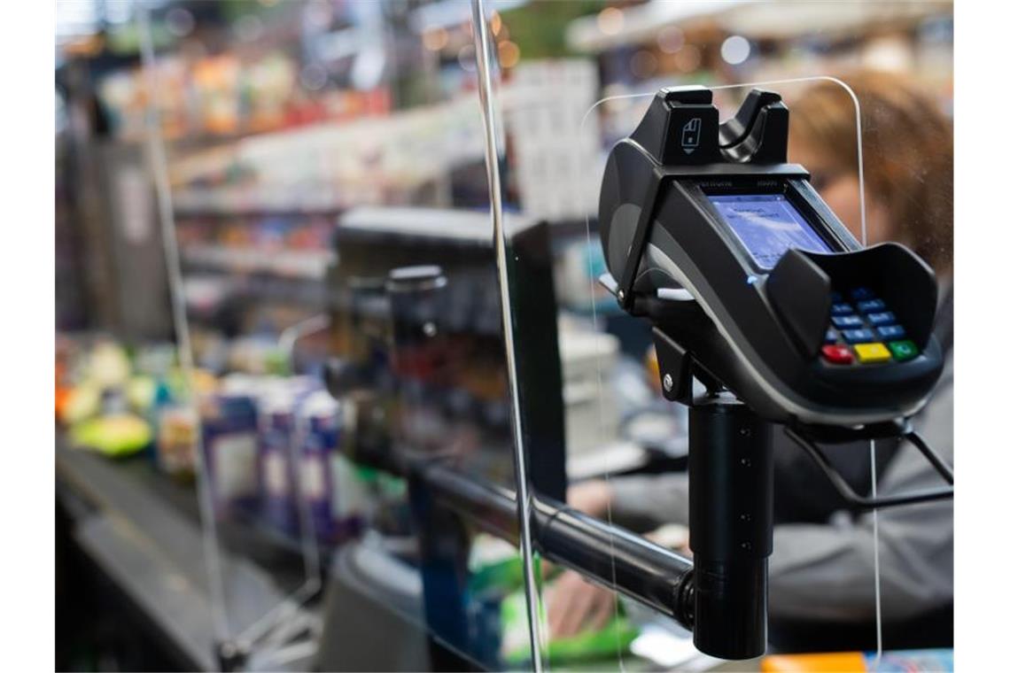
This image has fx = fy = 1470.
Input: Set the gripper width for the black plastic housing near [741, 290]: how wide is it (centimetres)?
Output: Approximately 9.7 centimetres.
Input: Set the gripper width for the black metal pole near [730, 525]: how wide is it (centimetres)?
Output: Approximately 4.2 centimetres.
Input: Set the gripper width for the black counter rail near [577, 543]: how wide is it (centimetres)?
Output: Approximately 3.3 centimetres.
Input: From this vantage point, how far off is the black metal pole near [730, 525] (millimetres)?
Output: Estimated at 765 millimetres.
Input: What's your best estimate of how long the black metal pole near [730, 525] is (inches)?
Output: It's about 5.5 inches long.
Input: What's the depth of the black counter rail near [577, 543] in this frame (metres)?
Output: The depth is 0.897 metres.
